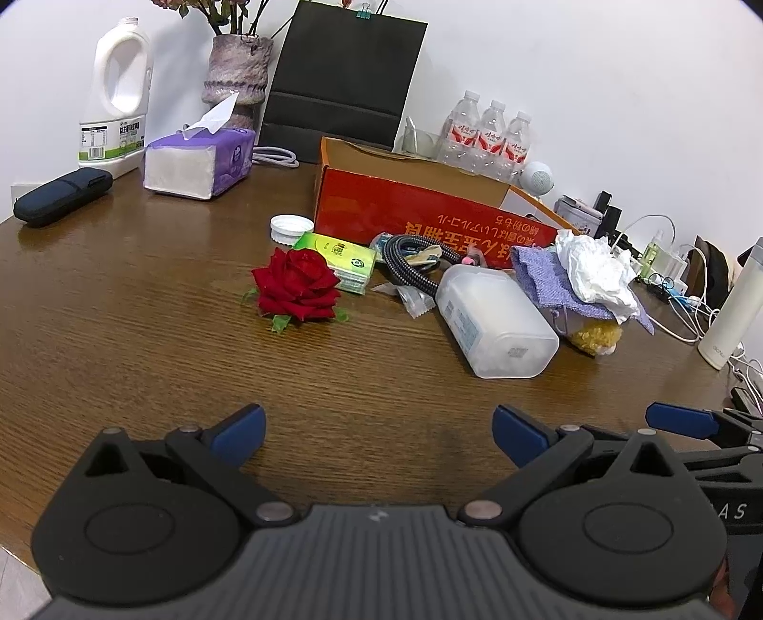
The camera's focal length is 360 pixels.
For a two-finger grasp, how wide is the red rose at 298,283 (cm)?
About 5.0 centimeters.

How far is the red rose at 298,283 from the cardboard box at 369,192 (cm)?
About 14.3 centimeters.

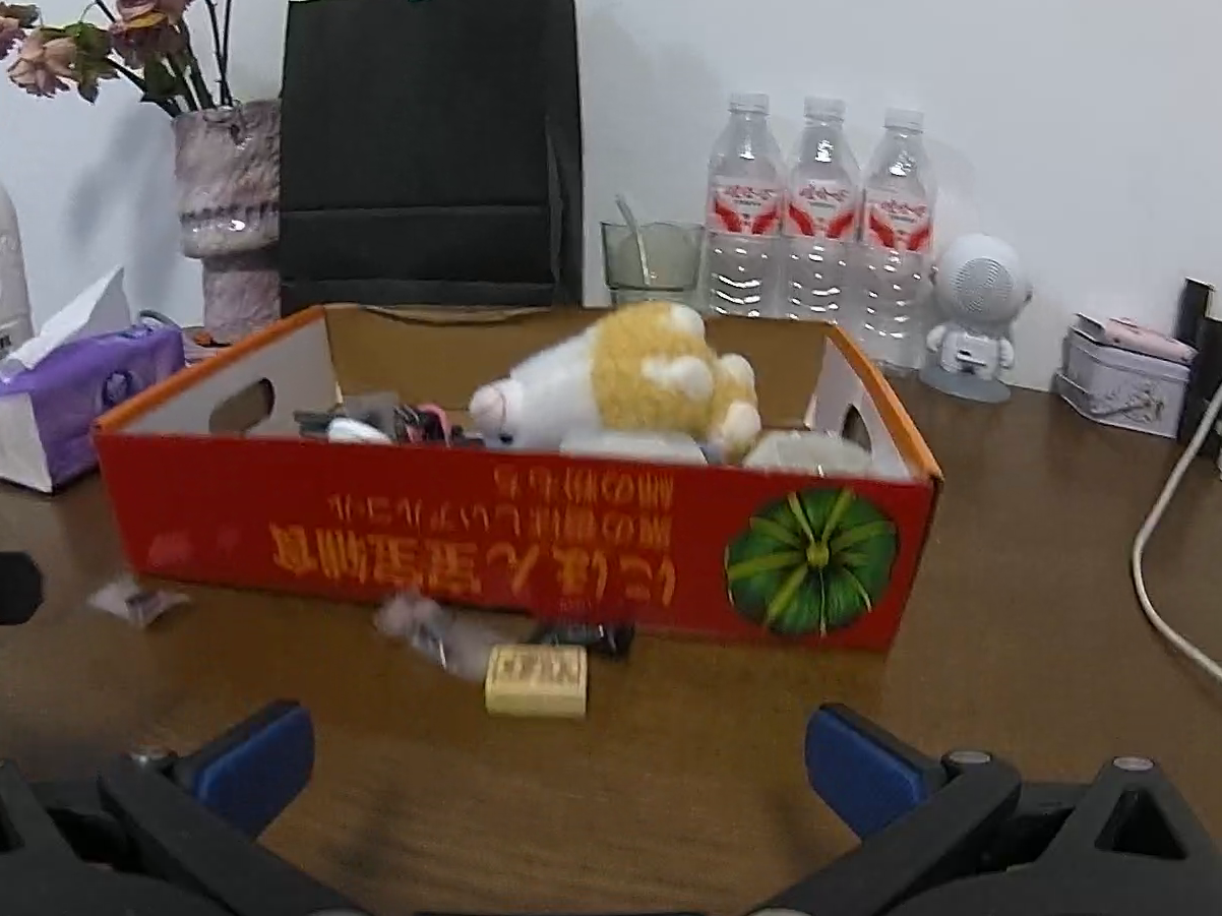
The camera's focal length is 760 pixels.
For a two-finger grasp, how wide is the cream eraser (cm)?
About 3.2 centimeters.

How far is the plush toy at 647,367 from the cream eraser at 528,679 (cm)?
About 14.7 centimeters.

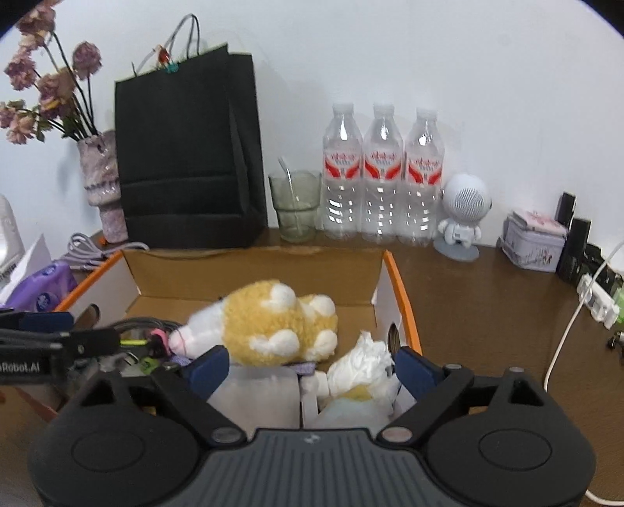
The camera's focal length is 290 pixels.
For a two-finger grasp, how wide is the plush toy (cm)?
About 5.6 centimeters.

